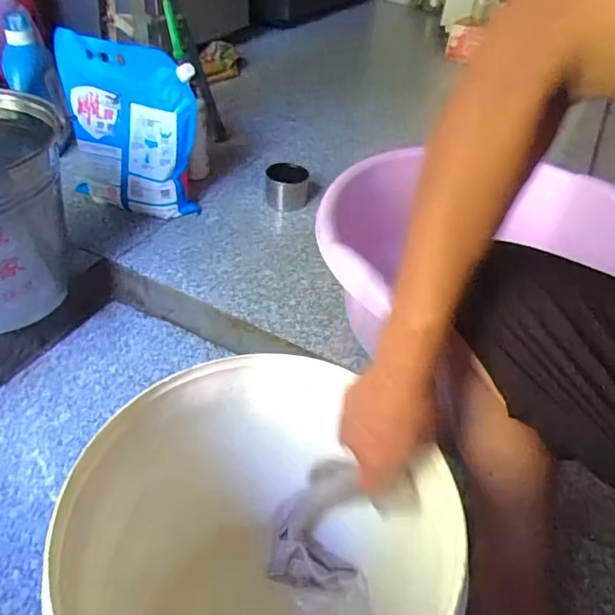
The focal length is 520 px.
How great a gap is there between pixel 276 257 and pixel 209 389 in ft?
1.839

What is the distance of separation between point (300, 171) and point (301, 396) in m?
0.707

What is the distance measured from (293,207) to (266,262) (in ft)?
0.591

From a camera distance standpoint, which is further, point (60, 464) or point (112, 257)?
point (112, 257)

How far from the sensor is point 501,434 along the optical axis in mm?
443

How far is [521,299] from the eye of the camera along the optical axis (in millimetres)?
388

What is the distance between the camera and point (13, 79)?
1.120m

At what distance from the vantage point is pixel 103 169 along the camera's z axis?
104.3 cm

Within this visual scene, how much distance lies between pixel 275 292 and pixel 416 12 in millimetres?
2095

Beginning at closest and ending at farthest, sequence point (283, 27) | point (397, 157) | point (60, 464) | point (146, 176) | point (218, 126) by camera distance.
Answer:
point (60, 464), point (397, 157), point (146, 176), point (218, 126), point (283, 27)

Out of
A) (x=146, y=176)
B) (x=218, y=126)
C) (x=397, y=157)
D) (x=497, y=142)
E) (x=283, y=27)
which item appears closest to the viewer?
(x=497, y=142)

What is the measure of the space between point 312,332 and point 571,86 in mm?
659

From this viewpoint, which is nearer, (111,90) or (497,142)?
(497,142)

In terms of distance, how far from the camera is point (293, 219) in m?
1.131

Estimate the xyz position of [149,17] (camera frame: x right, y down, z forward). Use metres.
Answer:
(-0.316, -0.581, 1.036)

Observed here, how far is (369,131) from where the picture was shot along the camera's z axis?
59.68 inches

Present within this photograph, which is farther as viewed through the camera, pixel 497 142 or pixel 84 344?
pixel 84 344

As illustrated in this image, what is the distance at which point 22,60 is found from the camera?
1110 millimetres

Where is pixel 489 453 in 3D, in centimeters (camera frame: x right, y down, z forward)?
(15.8, 12.7, 45.0)

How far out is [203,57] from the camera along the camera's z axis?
171.7cm

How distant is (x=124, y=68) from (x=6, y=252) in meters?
0.410

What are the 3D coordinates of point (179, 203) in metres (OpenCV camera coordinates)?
(-0.264, -0.216, 1.070)

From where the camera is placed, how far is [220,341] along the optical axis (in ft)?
3.132
